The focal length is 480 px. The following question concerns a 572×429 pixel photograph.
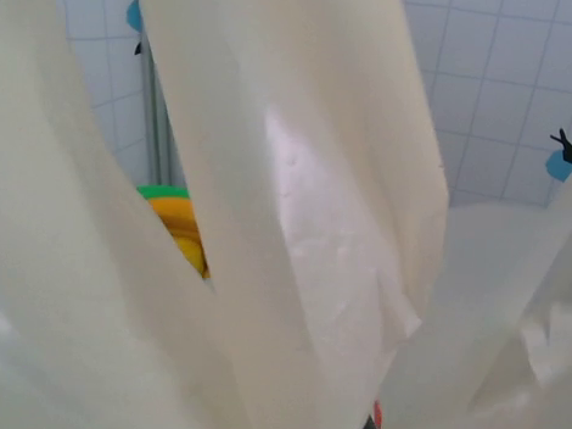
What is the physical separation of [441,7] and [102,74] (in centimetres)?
49.0

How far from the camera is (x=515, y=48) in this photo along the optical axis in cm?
62.4

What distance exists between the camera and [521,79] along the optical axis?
636mm

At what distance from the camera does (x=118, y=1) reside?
2.359 feet

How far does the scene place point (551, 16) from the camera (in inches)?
23.45

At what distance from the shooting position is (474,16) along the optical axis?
2.058ft

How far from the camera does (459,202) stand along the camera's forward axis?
730 mm

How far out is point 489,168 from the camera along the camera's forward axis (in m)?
0.695

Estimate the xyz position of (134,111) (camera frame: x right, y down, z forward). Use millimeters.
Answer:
(-248, -168, 805)

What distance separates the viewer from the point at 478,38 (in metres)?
0.635

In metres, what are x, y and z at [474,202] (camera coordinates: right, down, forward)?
(0.292, -0.018, 0.722)

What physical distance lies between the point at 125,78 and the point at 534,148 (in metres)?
0.627

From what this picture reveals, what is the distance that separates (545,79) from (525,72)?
29 mm

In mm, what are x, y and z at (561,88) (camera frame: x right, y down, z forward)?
(372, -170, 621)

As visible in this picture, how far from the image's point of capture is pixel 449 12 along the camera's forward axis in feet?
2.087
